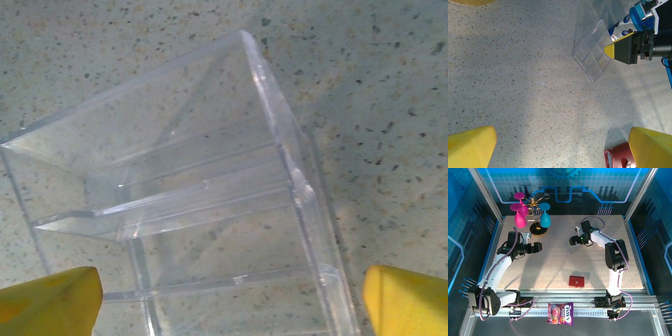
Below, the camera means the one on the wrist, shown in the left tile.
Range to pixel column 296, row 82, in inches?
5.3 inches
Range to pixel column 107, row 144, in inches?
6.8 inches
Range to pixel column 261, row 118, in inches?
5.5 inches
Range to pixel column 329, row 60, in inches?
5.1 inches
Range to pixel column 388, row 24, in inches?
4.7 inches
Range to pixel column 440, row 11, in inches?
4.5 inches
